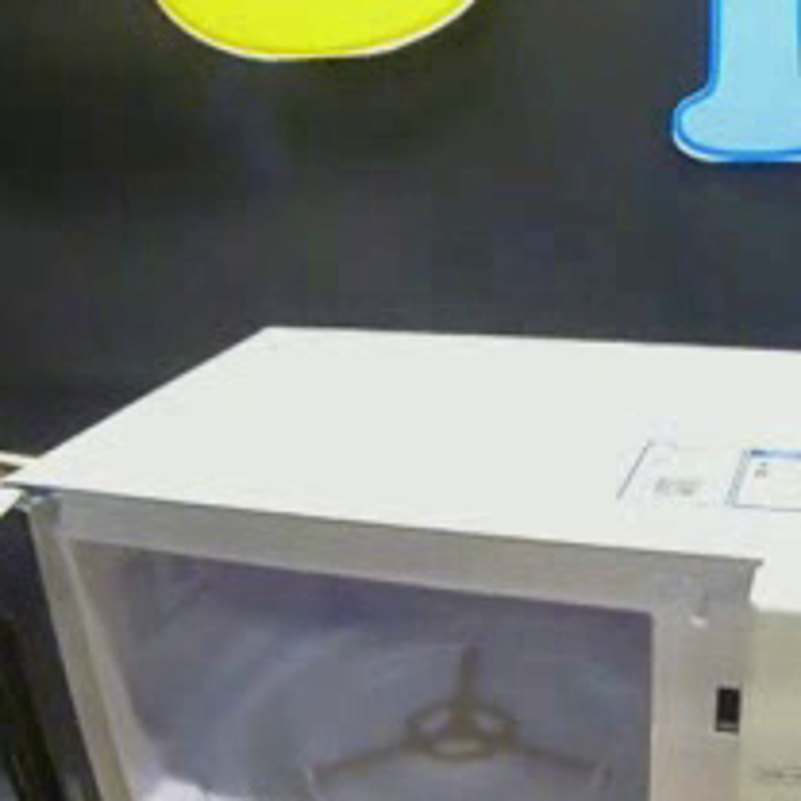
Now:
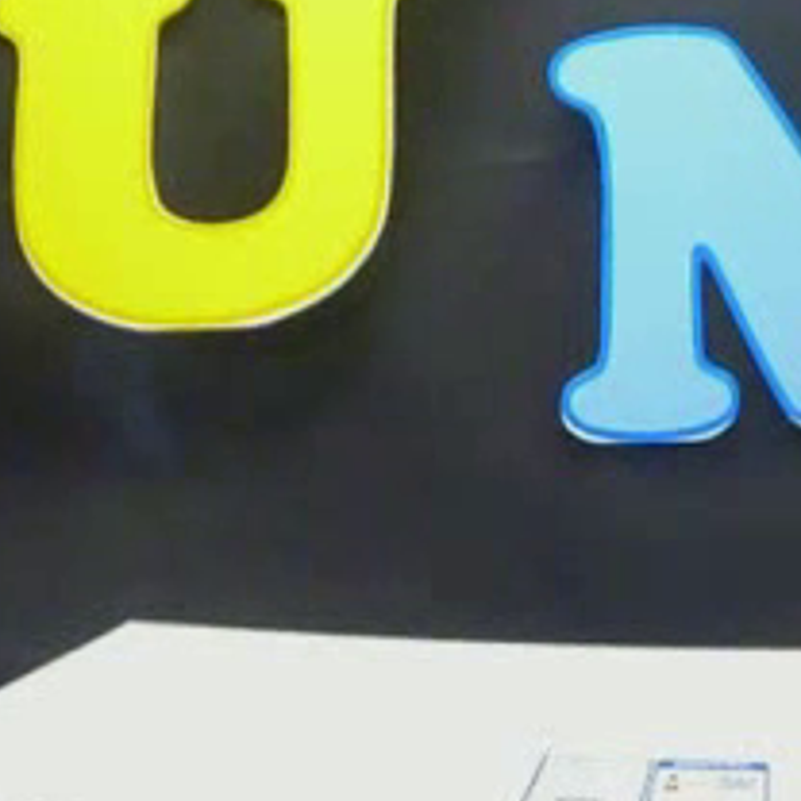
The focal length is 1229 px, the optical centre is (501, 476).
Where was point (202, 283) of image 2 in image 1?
[327, 15]
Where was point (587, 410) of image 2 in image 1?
[696, 129]
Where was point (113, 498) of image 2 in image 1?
[246, 221]
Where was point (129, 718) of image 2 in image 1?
[266, 411]
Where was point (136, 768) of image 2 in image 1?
[274, 455]
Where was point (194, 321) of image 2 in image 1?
[320, 50]
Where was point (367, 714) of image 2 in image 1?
[488, 406]
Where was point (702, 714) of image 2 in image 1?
[794, 407]
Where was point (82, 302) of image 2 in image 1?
[213, 37]
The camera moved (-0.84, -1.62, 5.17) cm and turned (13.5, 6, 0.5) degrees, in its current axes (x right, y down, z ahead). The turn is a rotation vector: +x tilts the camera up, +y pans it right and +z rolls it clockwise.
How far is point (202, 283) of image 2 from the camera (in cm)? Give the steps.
In image 1: (327, 15)
Lens distortion: too large to triangulate
Depth by eye: about 81.4 cm
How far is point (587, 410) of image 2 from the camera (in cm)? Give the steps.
In image 1: (696, 129)
Lens distortion: too large to triangulate
Depth by eye: about 78.1 cm
